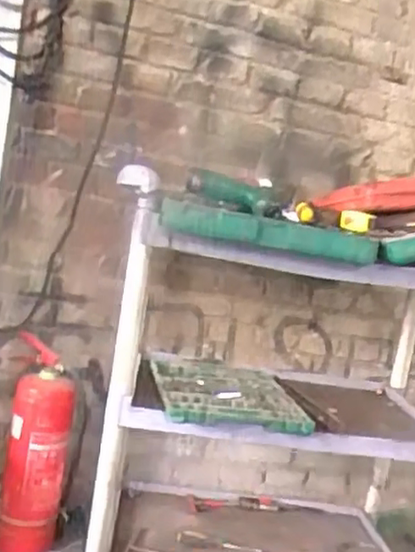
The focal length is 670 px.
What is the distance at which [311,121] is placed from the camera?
5.468 feet

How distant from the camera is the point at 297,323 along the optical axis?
1.71m

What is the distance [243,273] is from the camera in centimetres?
165.2

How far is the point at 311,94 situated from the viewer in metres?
1.64

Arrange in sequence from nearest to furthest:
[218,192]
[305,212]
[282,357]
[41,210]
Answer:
[305,212]
[218,192]
[41,210]
[282,357]

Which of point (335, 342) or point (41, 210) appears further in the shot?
point (335, 342)

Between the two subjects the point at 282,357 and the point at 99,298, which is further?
the point at 282,357

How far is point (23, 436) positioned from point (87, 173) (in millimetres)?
612

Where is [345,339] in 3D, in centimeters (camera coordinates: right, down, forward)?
(37.5, 17.3, 180.0)

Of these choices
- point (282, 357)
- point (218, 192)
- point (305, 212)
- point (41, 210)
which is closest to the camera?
point (305, 212)

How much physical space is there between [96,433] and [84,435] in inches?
1.10

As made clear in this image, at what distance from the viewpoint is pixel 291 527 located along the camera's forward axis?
1.48 metres

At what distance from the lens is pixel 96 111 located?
5.011 ft

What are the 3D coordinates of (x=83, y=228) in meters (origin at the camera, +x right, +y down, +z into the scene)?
(-0.277, -0.104, 1.532)

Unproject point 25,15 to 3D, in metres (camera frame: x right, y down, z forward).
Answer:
(-0.342, -0.492, 1.327)

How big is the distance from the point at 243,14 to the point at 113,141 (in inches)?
17.14

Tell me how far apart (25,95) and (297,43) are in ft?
2.14

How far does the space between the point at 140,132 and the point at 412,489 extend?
1172mm

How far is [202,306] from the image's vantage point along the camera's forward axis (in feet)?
5.48

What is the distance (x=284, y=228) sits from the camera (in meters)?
1.11

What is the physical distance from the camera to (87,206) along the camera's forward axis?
1540mm

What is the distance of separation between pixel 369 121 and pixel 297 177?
0.948 ft
